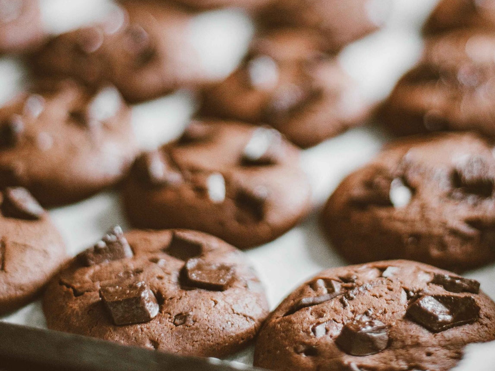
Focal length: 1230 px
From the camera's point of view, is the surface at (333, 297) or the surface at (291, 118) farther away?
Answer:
The surface at (291, 118).
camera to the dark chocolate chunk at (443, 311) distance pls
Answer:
15.5 in.
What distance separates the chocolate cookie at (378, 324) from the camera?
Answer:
15.5 in.
